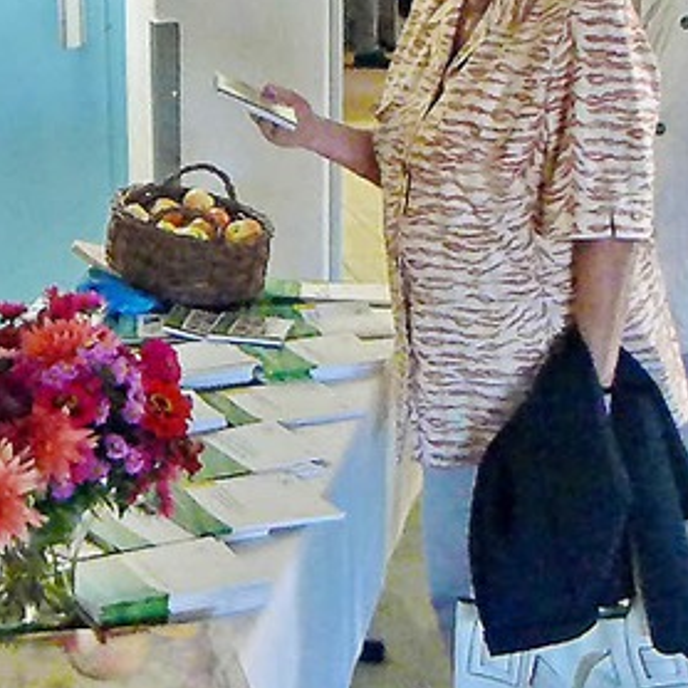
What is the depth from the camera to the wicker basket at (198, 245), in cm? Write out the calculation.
Edge pixels: (106, 236), (272, 236)
True size across the view ≈ 24.7 cm
Size in the image = 272 - 106 = 166 px
Focal length ≈ 1520 px
Distance from the camera = focal length × true size / size in the image = 1520 × 24.7 / 166 = 226.2 cm
